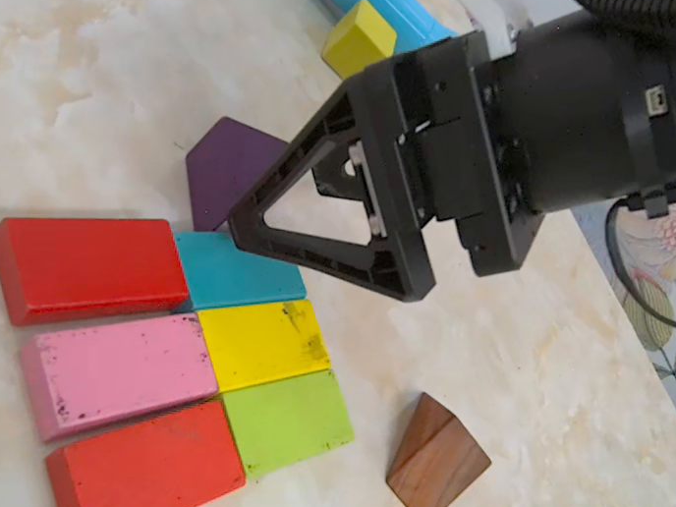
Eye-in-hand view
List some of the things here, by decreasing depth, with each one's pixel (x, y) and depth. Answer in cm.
1. lime green block: [276, 424], 24.7 cm
2. pink block: [84, 379], 20.3 cm

